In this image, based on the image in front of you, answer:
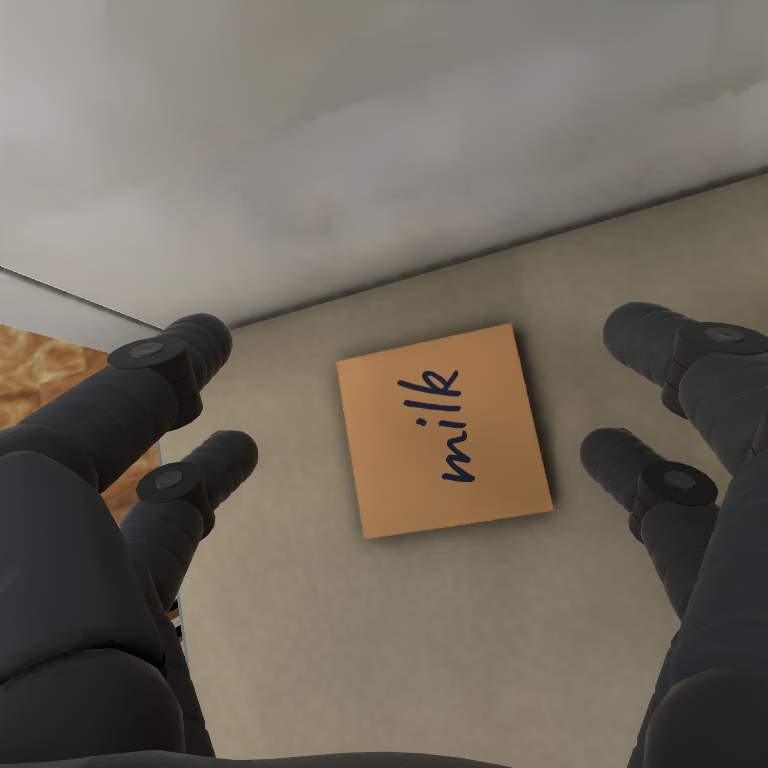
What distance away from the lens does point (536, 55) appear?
0.382 ft

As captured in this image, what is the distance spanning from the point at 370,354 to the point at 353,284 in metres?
0.036

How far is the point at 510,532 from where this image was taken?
0.656 feet

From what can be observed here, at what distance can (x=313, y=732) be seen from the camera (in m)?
0.205

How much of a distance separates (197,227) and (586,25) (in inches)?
4.61

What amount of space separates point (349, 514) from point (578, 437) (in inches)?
3.98

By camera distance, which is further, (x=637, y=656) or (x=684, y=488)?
(x=637, y=656)

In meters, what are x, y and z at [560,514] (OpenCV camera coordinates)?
(0.071, 0.052, 0.197)

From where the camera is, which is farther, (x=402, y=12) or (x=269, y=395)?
(x=269, y=395)

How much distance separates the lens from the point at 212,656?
8.58 inches

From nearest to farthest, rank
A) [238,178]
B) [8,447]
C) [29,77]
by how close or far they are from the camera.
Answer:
[8,447] → [29,77] → [238,178]

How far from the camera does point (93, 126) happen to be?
0.356ft

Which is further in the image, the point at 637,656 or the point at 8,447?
the point at 637,656

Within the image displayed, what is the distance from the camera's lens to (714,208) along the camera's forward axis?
20.1 centimetres

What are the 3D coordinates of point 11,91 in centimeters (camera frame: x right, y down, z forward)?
(-7.3, -5.7, 9.6)

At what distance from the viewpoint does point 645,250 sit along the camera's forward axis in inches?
8.05

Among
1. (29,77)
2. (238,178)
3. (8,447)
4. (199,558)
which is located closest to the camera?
(8,447)

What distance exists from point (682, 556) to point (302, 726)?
179 mm

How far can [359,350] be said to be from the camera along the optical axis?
0.735 feet

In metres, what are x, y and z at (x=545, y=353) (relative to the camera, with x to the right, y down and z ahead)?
(0.068, -0.013, 0.207)

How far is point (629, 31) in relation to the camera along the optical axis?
11.5cm

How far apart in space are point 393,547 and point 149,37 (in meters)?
0.184

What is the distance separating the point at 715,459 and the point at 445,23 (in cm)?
17.6
